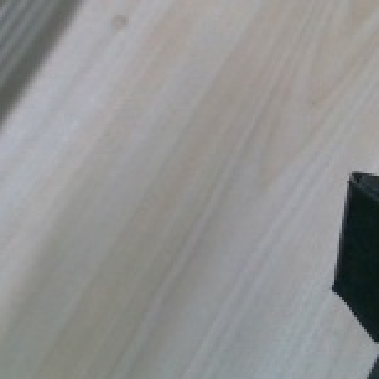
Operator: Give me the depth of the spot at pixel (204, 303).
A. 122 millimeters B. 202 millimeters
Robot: B.
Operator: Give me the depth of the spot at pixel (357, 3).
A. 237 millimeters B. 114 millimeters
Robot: A.
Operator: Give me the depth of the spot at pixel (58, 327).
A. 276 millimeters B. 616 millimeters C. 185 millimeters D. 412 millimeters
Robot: C.
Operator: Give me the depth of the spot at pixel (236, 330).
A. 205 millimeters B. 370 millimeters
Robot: A.
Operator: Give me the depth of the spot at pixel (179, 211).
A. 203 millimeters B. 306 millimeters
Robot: A.
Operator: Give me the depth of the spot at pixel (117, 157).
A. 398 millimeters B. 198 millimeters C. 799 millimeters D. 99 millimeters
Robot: B.
